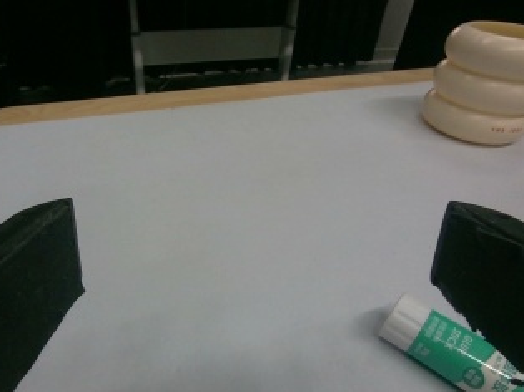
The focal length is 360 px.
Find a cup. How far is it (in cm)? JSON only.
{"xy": [504, 62], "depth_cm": 31.6}
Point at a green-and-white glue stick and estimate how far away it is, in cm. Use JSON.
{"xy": [454, 352], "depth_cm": 15.9}
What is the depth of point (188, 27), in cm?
170.5
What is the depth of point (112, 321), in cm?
18.8
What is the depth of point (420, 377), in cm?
17.0
